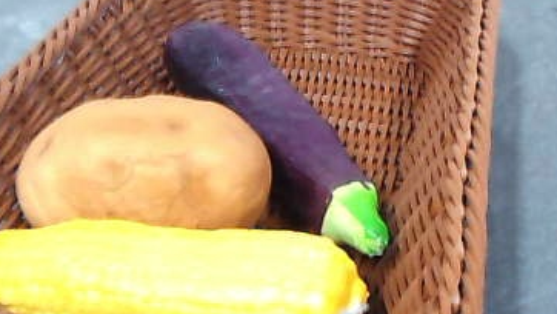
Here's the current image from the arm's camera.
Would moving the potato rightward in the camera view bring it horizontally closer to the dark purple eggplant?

Yes

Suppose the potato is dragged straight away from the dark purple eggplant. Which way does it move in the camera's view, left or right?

Left

